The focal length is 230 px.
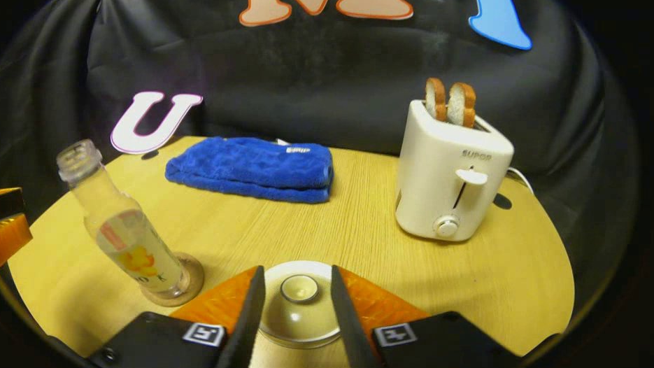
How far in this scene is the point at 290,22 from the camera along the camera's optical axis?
1.243 feet

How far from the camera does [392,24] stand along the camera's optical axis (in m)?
0.344

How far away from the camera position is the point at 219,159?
0.409 metres

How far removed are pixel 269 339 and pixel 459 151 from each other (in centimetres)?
27.8

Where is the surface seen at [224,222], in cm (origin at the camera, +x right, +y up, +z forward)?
(-15.3, -6.7, 31.0)

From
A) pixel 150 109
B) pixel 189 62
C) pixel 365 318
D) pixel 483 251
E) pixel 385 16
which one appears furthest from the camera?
pixel 150 109

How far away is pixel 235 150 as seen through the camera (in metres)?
0.457

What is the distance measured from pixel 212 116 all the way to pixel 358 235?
22.21 inches

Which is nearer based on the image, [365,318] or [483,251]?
[365,318]

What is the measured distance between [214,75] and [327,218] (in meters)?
0.514

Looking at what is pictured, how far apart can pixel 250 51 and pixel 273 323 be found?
58.9 cm

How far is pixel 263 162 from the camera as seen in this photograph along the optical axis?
0.422 metres

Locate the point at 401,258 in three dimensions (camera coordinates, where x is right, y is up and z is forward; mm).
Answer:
(99, -109, 268)

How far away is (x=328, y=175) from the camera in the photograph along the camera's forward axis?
1.165 ft

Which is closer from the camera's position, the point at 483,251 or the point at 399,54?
the point at 483,251

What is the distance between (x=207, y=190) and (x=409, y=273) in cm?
36.6

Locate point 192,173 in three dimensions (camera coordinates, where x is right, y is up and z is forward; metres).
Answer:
(-0.256, 0.021, 0.374)

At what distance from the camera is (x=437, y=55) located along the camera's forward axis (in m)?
0.360

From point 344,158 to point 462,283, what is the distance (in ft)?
1.254

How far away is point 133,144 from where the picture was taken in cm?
46.9

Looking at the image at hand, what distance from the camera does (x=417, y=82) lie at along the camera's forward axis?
41.2cm

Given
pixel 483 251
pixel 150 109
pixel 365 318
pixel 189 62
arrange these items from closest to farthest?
pixel 365 318
pixel 483 251
pixel 189 62
pixel 150 109
